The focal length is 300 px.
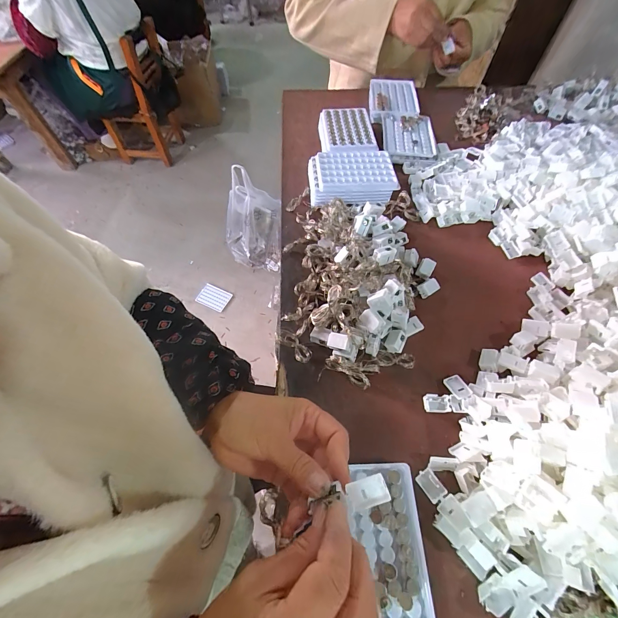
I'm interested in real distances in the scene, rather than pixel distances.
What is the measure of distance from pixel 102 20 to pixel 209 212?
791 millimetres

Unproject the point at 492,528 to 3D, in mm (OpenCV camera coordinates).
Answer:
(161, 192, 260)

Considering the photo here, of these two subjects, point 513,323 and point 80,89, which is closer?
point 513,323

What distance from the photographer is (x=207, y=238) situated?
139.8 centimetres

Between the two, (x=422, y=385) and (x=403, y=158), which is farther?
(x=403, y=158)

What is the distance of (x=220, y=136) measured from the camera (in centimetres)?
180.2

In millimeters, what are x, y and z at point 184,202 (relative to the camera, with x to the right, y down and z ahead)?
(-628, -534, 1499)

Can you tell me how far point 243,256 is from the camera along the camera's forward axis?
1268 mm

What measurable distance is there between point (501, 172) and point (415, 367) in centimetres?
38.6

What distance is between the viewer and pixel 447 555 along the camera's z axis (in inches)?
10.75

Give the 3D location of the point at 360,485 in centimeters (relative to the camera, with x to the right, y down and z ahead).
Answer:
(3.5, 12.1, 20.4)

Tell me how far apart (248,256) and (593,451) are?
1.169 m

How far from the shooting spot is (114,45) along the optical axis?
122.3 cm

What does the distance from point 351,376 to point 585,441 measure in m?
0.212

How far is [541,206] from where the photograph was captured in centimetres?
44.2

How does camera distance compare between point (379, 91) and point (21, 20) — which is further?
point (21, 20)

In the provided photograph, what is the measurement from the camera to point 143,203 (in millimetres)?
1510

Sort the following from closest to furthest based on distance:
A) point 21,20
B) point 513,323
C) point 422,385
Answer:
point 422,385 → point 513,323 → point 21,20

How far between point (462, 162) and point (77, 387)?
0.643 metres

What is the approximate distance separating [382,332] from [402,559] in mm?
212

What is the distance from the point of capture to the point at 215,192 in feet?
5.091

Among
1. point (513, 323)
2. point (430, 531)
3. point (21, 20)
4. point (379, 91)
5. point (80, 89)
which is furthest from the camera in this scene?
point (80, 89)

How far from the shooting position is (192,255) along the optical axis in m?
1.387
